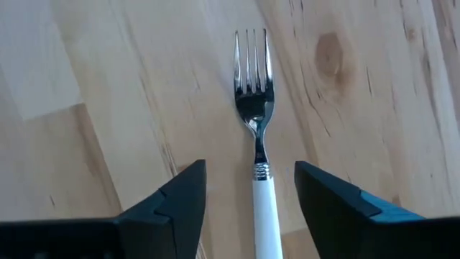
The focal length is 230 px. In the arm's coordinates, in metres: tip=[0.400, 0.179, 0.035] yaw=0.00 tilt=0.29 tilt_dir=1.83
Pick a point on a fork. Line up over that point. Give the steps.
Fork: pixel (259, 155)
Where the gripper would land: (255, 155)
Error right in the image ≈ 0.002 m
Error up in the image ≈ 0.000 m
Image right, in the arm's axes = (cos(yaw), sin(yaw)) = (cos(0.00), sin(0.00)) = (1.000, 0.000)
Image up, in the arm's axes = (-sin(yaw), cos(yaw)) = (0.000, 1.000)
Move = error right × image right + error up × image up = 0.002 × (1.000, 0.000) + 0.000 × (0.000, 1.000) = (0.002, 0.000) m
New position = tip + move = (0.400, 0.179) + (0.002, 0.000) = (0.402, 0.179) m
Distance to move = √(0.002² + 0.000²) = 0.002 m
Lined up before moving (within 0.02 m)? 0.002 < 0.02, so yes
